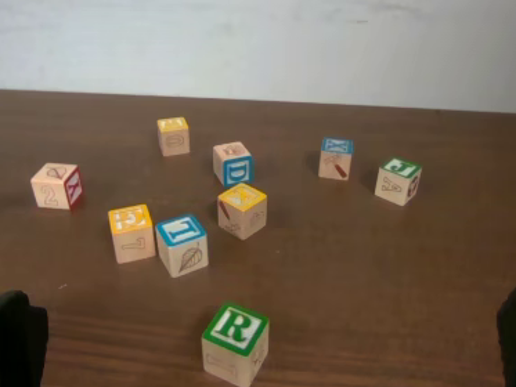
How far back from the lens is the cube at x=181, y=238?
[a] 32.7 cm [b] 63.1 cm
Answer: a
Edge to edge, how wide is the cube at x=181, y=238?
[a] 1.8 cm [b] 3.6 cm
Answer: b
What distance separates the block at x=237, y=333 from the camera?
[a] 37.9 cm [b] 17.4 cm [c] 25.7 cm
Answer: c
